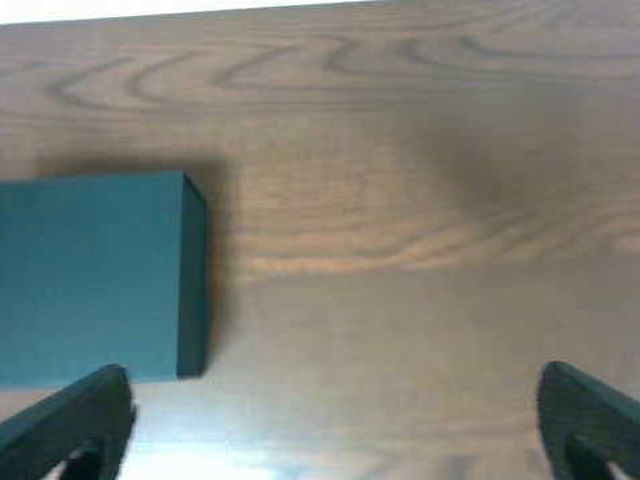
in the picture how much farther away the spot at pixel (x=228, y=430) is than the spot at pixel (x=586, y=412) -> Roughly 33.4cm farther from the camera.
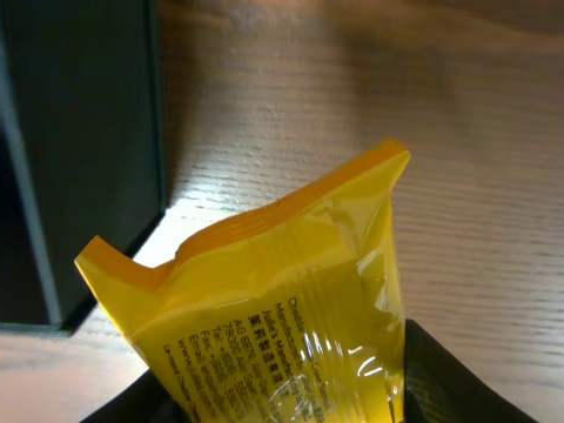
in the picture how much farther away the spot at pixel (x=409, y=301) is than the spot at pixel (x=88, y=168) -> Roughly 8.2cm farther from the camera.
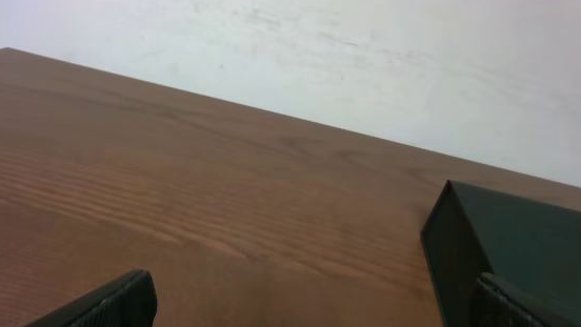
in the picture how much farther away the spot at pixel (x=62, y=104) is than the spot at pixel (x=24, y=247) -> Roughly 21.2cm farther from the camera.
